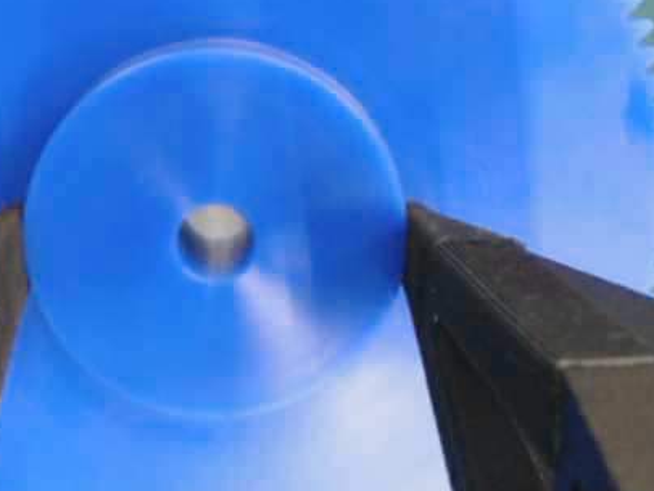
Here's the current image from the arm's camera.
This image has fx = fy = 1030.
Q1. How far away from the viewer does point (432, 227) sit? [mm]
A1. Approximately 147 mm.

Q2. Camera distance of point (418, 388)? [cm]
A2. Approximately 18.4 cm.

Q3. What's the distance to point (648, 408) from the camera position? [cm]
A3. Approximately 9.3 cm.

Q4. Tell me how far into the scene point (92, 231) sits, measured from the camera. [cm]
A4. Approximately 15.7 cm.

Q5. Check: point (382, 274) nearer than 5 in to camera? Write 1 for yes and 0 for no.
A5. 0

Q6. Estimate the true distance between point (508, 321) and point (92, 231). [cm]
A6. Approximately 7.2 cm.

